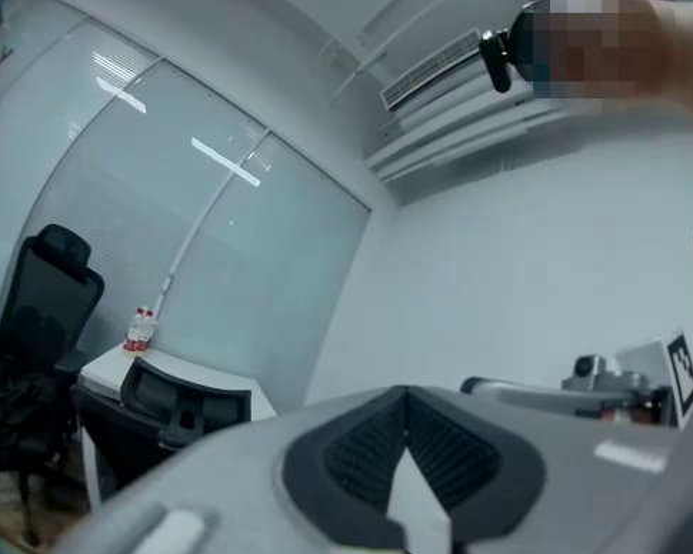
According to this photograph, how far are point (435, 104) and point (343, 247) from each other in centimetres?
124.0

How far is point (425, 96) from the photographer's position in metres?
1.073

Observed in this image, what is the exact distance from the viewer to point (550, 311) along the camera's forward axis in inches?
27.11

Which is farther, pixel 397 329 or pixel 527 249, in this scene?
pixel 397 329

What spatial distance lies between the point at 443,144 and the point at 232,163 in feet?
4.791

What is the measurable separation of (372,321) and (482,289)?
0.808 meters

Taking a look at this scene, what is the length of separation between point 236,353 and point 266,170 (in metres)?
1.291

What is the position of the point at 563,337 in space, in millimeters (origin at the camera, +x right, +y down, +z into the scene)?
(907, 263, 611)

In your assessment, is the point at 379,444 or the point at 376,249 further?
the point at 376,249

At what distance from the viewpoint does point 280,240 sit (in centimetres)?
155.3

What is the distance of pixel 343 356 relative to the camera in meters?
1.588

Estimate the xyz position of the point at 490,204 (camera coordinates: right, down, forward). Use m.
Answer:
(0.915, -0.484, 1.160)

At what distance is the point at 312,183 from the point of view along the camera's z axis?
1.682 metres

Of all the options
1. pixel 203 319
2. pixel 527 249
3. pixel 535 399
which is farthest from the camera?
pixel 203 319

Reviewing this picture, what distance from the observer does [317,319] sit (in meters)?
1.655

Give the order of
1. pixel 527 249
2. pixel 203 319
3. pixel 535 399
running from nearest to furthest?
pixel 535 399 < pixel 527 249 < pixel 203 319

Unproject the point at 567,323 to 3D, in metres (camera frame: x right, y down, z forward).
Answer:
(0.932, 0.201, 0.613)

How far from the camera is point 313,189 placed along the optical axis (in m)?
1.688

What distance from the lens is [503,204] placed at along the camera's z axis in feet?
3.558

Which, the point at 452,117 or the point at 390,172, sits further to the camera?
the point at 390,172

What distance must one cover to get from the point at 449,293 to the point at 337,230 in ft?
3.367

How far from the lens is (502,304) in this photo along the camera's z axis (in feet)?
2.887

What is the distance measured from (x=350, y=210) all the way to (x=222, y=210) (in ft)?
3.267
